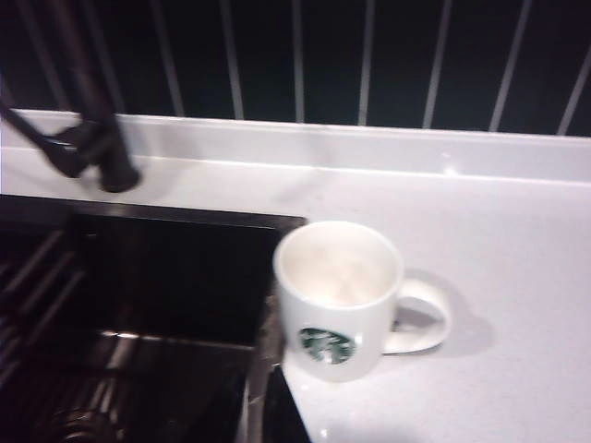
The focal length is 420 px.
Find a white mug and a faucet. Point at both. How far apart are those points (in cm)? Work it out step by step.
White mug: at (339, 271), depth ≈ 32.7 cm
Faucet: at (93, 142), depth ≈ 44.5 cm
Difference in the image plane ≈ 27.7 cm
Depth difference = 44.5 - 32.7 = 11.8 cm
Distance = √(difference in the image plane² + depth difference²) = √(27.7² + 11.8²) = 30.1 cm
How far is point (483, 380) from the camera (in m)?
0.316
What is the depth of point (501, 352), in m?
0.335
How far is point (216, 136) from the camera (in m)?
0.538
